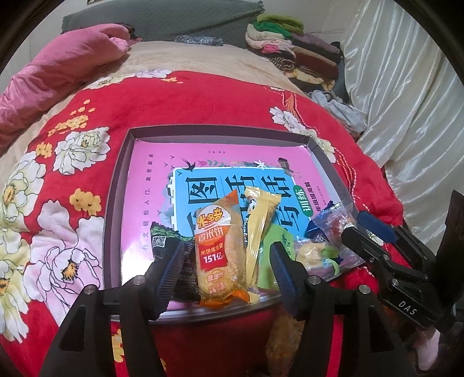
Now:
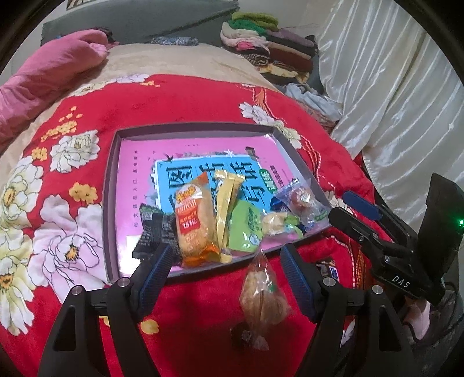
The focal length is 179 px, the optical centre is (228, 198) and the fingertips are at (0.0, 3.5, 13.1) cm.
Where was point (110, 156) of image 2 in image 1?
[119, 159]
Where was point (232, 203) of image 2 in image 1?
[265, 230]
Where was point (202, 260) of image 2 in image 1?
[226, 304]
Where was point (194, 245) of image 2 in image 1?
[217, 288]
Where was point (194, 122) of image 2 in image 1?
[221, 125]
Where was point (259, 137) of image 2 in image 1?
[294, 147]
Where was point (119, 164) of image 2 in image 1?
[130, 170]
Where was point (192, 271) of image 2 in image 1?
[214, 316]
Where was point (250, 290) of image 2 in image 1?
[278, 339]
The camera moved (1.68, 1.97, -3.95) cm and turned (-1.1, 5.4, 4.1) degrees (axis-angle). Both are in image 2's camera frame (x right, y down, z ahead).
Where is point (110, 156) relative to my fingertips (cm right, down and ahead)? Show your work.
Same point in image 1: (119, 159)
Lens distortion: too large to triangulate
Depth ≈ 20.1 cm
Right of the camera ≈ -16.1 cm
Down from the camera ≈ -5.7 cm
From the fingertips = (right, down, depth) - fingertips = (-16.1, -5.7, 20.1) - (0.0, 3.5, 13.1) = (-16.1, -9.2, 7.0) cm
Between the fingers? no
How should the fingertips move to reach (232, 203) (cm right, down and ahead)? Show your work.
Same point in image 1: (265, 230)
Lens distortion: small
With the camera's turn undone = (265, 230) rotated by (1.1, -5.4, -4.1) degrees = (250, 224)
Shift in y = 224 - 203 = 21 px
Pixels from centre = 224 - 198 = 26 px
Depth = (focal length × move down - pixels from centre × move ahead) / shift = (179 × 1.97 - 26 × (-3.95)) / 21 = (352.63 - (-102.7)) / 21 = 455.33 / 21 = 21.7 cm
Right of the camera = (x - centre x) × depth / focal length = (232 - 228) × 21.7 / 179 = 0.5 cm
Down from the camera = (y - centre y) × depth / focal length = (203 - 198) × 21.7 / 179 = 0.6 cm
From the fingertips = (right, down, depth) - fingertips = (0.5, 0.6, 21.7) - (0.0, 3.5, 13.1) = (0.5, -2.9, 8.6) cm
Between the fingers? no
